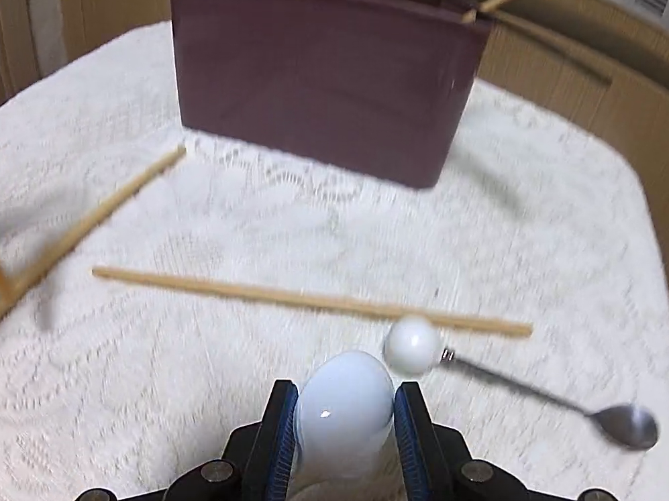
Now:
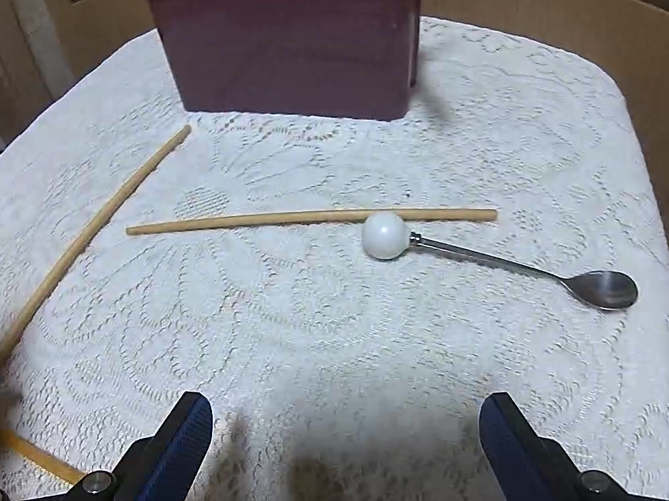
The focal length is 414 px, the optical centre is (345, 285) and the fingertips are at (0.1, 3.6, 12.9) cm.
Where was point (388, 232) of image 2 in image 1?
[419, 344]
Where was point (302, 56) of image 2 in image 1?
[334, 95]
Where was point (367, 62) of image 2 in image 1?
[409, 118]
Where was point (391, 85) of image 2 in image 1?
[433, 153]
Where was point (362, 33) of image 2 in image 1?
[409, 85]
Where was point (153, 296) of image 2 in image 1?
[118, 370]
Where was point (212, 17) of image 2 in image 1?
[237, 23]
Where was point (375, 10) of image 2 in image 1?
[431, 62]
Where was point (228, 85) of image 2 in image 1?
[238, 107]
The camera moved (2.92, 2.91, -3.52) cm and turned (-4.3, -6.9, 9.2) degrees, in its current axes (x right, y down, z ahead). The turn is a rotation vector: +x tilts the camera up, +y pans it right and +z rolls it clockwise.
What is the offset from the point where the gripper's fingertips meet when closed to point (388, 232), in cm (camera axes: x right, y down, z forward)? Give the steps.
Match in image 1: (419, 344)
Lens distortion: small
Corrected for the turn = (419, 344) rotated by (4.3, 6.9, -9.2) degrees = (477, 297)
Parallax in x = 477 − 388 = 89 px
Pixels from centre = 477 − 345 = 132 px
Depth = (focal length × move right − pixels from centre × move ahead) / parallax = (414 × 2.92 − 132 × (-3.52)) / 89 = (1208.88 − (-464.64)) / 89 = 1673.52 / 89 = 18.8 cm
Right of the camera = (x − centre x) × depth / focal length = (388 − 345) × 18.8 / 414 = 2.0 cm
Down from the camera = (y − centre y) × depth / focal length = (232 − 285) × 18.8 / 414 = -2.4 cm
Offset = (right, down, depth) − fingertips = (2.0, -2.4, 18.8) − (0.1, 3.6, 12.9) = (1.9, -6.0, 5.9) cm
Between the fingers? no
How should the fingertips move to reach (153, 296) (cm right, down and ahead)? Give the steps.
Match in image 1: (118, 370)
Lens distortion: too large to triangulate
Depth ≈ 18.8 cm
Right of the camera ≈ -9.5 cm
Down from the camera ≈ 0.6 cm
Offset = (right, down, depth) − fingertips = (-9.5, 0.6, 18.8) − (0.1, 3.6, 12.9) = (-9.6, -3.0, 5.9) cm
Between the fingers? no
